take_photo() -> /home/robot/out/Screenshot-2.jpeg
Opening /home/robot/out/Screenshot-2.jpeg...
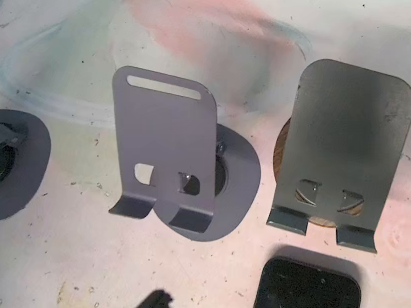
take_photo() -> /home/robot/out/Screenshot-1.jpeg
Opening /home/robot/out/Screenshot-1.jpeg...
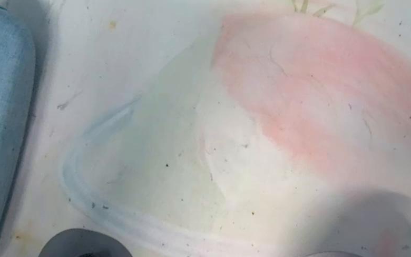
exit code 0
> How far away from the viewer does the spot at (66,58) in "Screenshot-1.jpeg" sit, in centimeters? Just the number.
28.4
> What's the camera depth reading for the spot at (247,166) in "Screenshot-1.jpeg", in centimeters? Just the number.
21.1
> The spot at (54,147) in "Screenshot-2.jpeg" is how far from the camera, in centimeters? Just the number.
32.5
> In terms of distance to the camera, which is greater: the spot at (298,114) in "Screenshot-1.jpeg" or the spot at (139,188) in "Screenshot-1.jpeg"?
spot at (139,188) in "Screenshot-1.jpeg"
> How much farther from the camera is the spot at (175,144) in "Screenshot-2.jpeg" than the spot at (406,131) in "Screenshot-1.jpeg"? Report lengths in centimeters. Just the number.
3.4
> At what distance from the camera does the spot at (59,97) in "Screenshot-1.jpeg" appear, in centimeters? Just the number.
28.2
